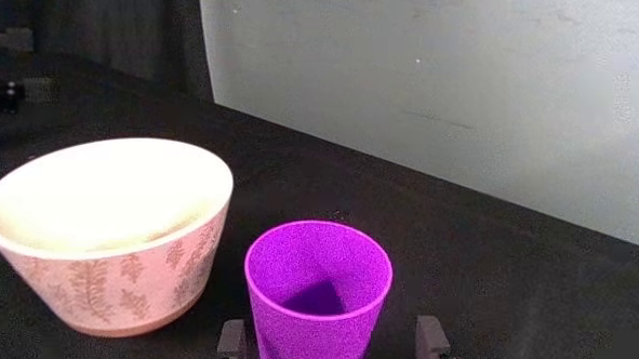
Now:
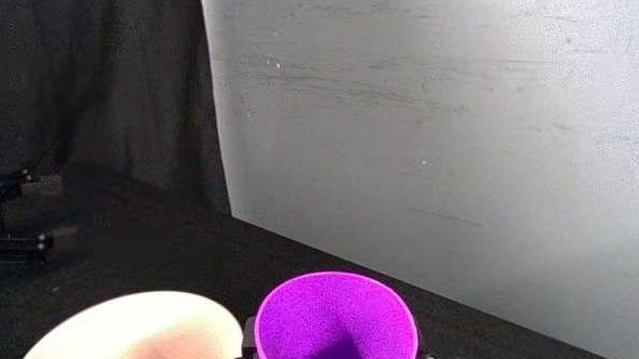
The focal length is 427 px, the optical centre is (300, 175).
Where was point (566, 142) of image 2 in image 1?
[568, 36]
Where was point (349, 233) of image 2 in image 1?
[337, 137]
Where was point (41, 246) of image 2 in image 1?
[11, 91]
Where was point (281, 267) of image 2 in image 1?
[267, 147]
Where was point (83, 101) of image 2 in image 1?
out of view
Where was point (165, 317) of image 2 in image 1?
[145, 167]
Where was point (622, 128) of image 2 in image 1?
[629, 19]
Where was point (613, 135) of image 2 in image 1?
[618, 28]
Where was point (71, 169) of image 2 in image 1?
[45, 58]
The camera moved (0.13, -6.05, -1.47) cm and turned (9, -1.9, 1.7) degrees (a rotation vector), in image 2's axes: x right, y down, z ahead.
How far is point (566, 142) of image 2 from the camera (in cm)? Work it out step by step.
Match in image 1: (568, 36)
Lens distortion: small
With the camera's turn undone = (568, 36) rotated by (-9, 1.9, -1.7) degrees = (574, 97)
Parallax in y = 97 − 142 = -45 px
Pixels from centre = 97 − 175 = -78 px
Depth = (focal length × move down − pixels from centre × move ahead) / parallax = (427 × (-6.05) − (-78) × (-1.47)) / (-45) = (-2583.35 − 114.66) / (-45) = -2698.01 / (-45) = 60.0 cm
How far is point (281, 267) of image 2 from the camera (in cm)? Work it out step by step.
Match in image 1: (267, 147)
Lens distortion: small
With the camera's turn undone = (267, 147) rotated by (-9, 1.9, -1.7) degrees = (281, 215)
Parallax in y = 215 − 267 = -52 px
Pixels from centre = 215 − 175 = 40 px
Depth = (focal length × move down − pixels from centre × move ahead) / parallax = (427 × (-6.05) − 40 × (-1.47)) / (-52) = (-2583.35 − (-58.8)) / (-52) = -2524.55 / (-52) = 48.5 cm
